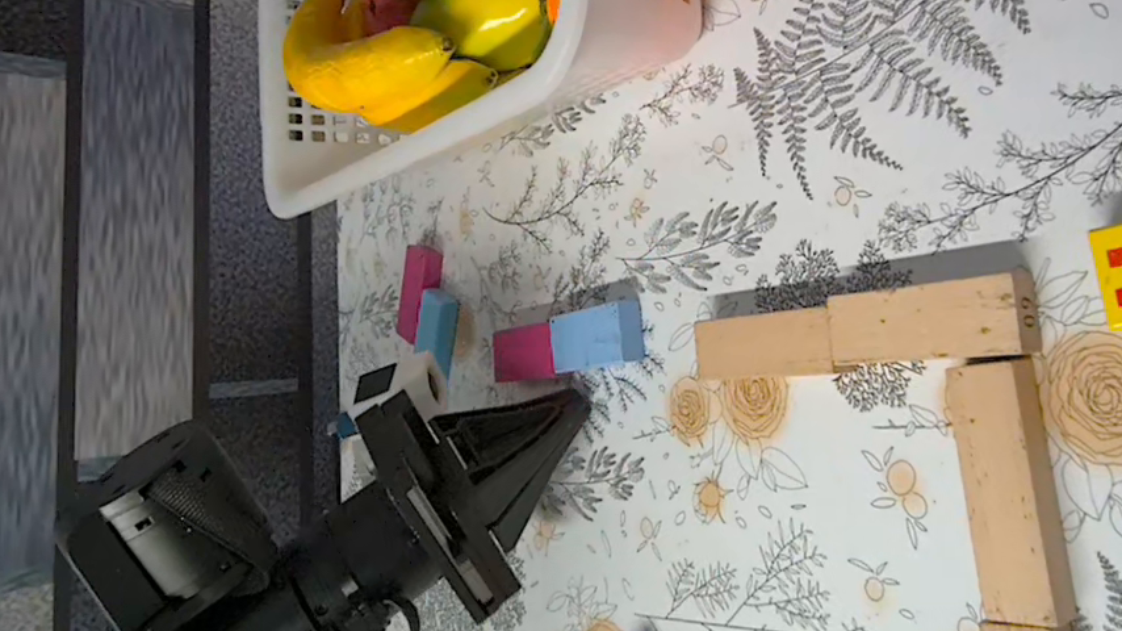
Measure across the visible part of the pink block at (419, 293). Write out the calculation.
True span ≈ 6.3 cm
Edge pixels: (412, 344), (427, 248)
Span in the image = √((427 − 412)² + (344 − 248)²) = 97 px
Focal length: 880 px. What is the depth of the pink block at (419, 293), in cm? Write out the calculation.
Distance from the camera = focal length × true span / span in the image = 880 × 6.3 / 97 = 57.2 cm
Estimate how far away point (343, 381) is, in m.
0.733
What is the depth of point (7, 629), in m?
0.627
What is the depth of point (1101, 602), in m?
0.273
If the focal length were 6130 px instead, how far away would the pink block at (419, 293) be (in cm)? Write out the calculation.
Distance from the camera = focal length × true span / span in the image = 6130 × 6.3 / 97 = 398.1 cm
